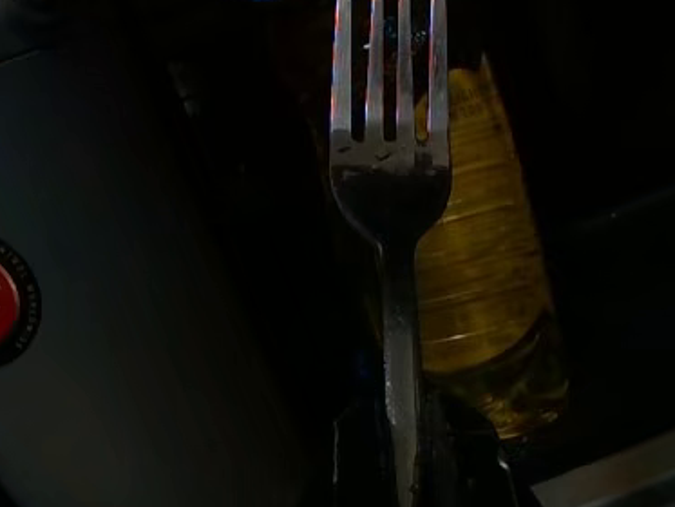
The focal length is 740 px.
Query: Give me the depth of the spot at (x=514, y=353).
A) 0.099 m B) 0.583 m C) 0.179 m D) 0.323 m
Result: D
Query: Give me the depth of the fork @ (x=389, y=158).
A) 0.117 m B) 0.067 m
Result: A
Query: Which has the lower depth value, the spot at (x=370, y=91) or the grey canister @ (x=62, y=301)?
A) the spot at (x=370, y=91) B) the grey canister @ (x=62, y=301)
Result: A
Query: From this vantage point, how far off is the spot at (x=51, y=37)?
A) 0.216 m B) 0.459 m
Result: A
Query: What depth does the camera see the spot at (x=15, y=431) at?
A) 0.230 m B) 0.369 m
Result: A
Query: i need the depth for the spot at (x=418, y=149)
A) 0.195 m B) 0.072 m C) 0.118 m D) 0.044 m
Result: C
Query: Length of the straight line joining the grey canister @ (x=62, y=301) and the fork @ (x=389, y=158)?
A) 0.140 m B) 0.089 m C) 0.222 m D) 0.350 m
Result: A
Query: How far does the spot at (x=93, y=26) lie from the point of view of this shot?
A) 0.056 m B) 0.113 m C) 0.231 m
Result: C
